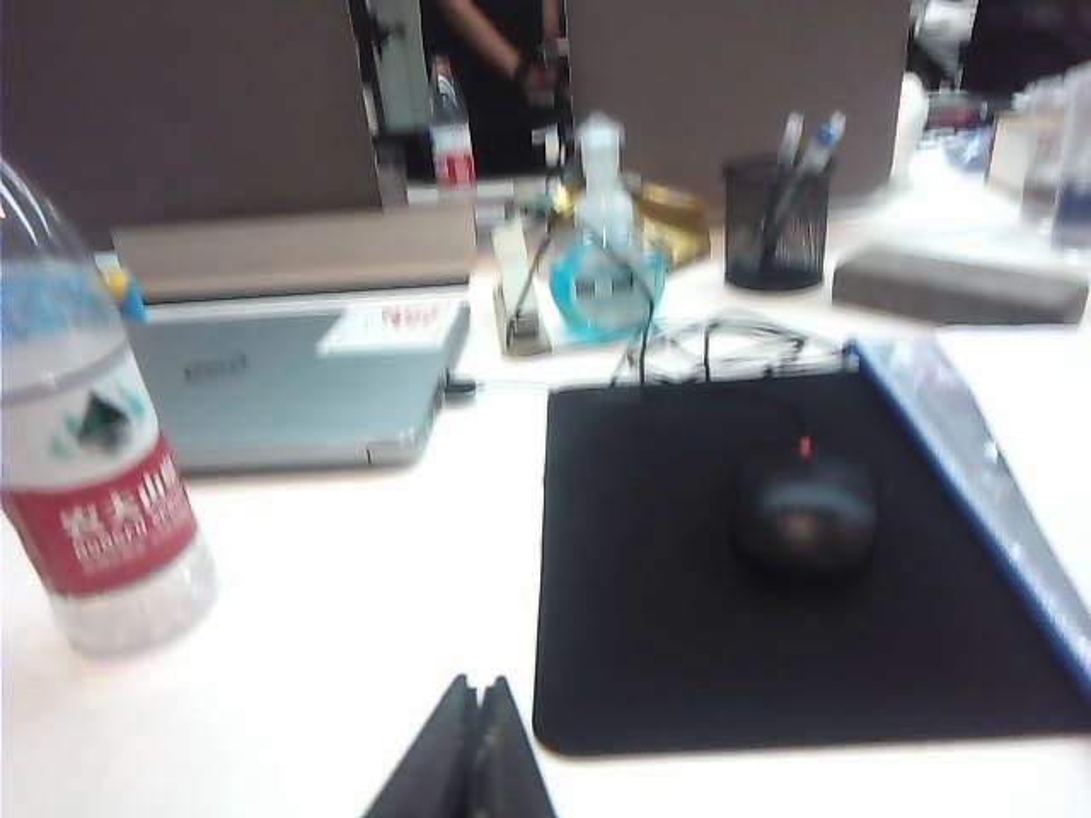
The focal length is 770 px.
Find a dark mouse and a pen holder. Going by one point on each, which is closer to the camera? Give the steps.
Dark mouse: at (805, 510), depth: about 32.6 cm
Pen holder: at (774, 242), depth: about 62.2 cm
Depths: 32.6 < 62.2
Answer: dark mouse
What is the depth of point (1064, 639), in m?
0.28
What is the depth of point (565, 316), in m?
0.58
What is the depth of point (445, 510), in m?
0.40
